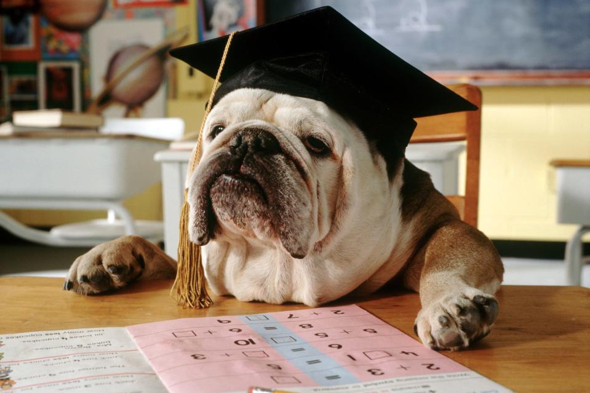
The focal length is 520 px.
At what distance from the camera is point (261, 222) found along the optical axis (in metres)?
0.65

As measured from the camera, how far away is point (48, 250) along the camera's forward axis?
3.81 m

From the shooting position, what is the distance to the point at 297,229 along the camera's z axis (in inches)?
24.9

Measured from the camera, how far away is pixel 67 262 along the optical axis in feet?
11.0

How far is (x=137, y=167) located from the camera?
5.96 feet

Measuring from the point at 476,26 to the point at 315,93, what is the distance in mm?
3098

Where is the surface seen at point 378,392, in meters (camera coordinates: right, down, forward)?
(0.07, 0.16, 0.42)

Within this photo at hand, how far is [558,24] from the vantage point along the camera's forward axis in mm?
3260

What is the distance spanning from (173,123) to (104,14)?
1.87 m

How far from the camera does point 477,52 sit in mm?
3379

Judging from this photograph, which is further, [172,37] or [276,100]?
[172,37]

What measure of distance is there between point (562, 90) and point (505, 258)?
43.9 inches

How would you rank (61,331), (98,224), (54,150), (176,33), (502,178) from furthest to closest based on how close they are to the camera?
(176,33)
(502,178)
(98,224)
(54,150)
(61,331)

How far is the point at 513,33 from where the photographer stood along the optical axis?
10.9 ft

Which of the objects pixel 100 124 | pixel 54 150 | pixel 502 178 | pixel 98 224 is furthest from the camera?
pixel 502 178

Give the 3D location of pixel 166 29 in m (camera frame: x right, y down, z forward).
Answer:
(-0.98, -1.28, 3.95)

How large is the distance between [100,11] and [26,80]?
0.84m

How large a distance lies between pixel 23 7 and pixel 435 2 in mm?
3209

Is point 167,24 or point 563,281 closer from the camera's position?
point 563,281

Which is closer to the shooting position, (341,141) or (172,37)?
(341,141)

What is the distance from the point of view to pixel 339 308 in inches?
27.6

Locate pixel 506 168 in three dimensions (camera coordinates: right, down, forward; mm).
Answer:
(1353, -178, 3316)

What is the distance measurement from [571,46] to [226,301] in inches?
130
